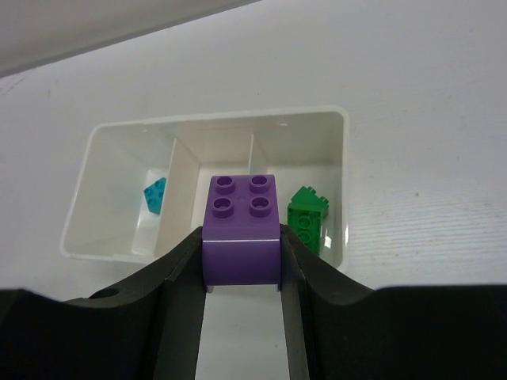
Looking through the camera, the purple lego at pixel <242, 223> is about 128 mm away.
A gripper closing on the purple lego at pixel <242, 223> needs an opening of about 31 mm.
